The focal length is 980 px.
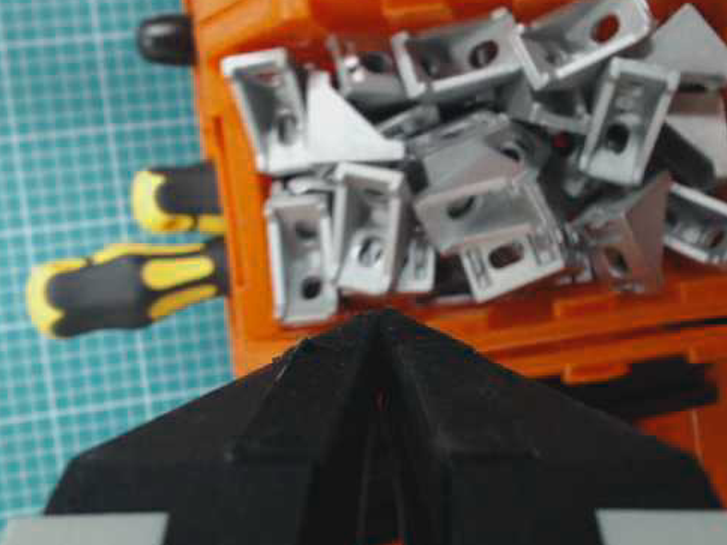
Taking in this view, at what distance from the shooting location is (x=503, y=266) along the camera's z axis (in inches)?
11.27

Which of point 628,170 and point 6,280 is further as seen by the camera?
point 6,280

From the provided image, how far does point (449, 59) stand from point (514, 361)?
9.4 centimetres

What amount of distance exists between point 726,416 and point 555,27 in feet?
0.47

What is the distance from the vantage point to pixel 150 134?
52.9cm

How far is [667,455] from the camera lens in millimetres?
82

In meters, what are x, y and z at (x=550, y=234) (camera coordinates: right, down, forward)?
(0.051, -0.010, 0.267)

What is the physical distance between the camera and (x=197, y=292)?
1.187 feet

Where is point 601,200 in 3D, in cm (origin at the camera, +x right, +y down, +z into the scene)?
(7.3, -2.2, 29.8)

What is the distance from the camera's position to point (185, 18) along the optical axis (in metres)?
0.37

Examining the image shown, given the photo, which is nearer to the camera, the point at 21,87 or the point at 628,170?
the point at 628,170

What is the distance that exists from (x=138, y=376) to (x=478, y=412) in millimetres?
451

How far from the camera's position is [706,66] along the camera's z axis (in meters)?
0.28

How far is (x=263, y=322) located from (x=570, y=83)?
0.11 metres

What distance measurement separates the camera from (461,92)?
0.29 meters

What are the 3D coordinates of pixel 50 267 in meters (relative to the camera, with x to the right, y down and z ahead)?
(-0.112, -0.002, 0.348)

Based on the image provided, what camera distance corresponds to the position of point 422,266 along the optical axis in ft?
0.94

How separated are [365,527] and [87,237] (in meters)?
0.30

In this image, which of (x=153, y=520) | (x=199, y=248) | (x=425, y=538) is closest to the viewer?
(x=153, y=520)

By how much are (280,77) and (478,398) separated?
0.20 m

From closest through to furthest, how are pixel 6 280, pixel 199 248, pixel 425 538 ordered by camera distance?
pixel 425 538
pixel 199 248
pixel 6 280

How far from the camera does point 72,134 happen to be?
0.52 m
